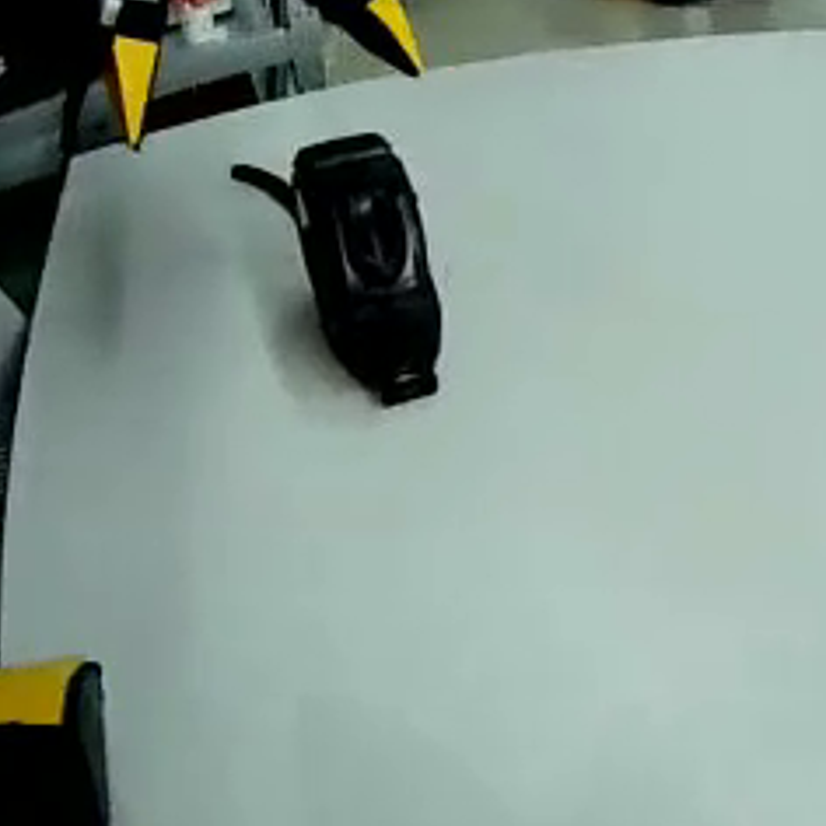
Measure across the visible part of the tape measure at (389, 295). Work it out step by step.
Real span ~ 10.9 cm
Edges: (305, 147), (436, 378)
Span in the image = sqrt((436 - 305)**2 + (378 - 147)**2) = 266 px
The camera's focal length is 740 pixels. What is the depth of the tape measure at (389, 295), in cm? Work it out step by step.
Depth = focal length * real span / span in the image = 740 * 10.9 / 266 = 30.3 cm
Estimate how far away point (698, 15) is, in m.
4.130
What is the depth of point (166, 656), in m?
0.194
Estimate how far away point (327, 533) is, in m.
0.238
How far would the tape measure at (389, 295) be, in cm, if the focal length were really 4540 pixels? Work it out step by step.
Depth = focal length * real span / span in the image = 4540 * 10.9 / 266 = 186.0 cm
